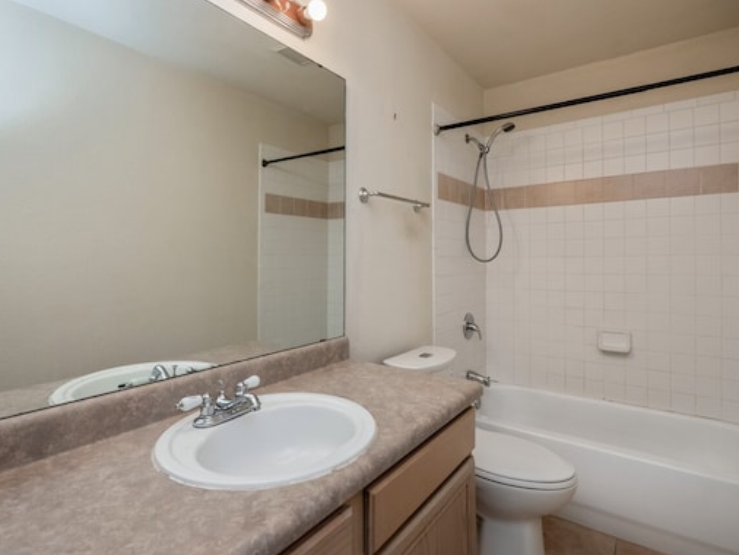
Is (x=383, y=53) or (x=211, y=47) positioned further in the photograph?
(x=383, y=53)

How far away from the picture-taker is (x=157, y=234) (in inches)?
39.8

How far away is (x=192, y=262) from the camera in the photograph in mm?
1093

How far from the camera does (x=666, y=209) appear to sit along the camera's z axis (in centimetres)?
205

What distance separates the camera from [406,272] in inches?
73.2

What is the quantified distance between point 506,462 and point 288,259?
1.14m

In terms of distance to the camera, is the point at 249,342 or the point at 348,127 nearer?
the point at 249,342

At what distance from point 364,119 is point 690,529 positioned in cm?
210

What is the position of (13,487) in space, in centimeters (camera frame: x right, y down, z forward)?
(-60, 35, 70)

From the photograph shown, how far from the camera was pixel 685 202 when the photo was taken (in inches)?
79.0

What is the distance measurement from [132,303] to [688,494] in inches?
82.6

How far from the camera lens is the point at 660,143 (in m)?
2.06

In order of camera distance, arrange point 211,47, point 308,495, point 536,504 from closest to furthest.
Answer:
point 308,495
point 211,47
point 536,504

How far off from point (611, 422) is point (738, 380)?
0.64 m

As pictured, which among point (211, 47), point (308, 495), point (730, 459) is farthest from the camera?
point (730, 459)

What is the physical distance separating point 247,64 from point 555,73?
2032 mm

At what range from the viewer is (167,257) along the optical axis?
1036 millimetres

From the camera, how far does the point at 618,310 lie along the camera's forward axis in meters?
2.21

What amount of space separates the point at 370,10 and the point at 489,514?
2106mm

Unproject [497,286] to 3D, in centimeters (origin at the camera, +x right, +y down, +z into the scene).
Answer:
(87, 5, 261)

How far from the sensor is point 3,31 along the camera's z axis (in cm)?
75

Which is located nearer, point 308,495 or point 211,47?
point 308,495

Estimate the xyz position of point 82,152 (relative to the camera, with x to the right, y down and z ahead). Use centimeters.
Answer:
(-63, -28, 87)
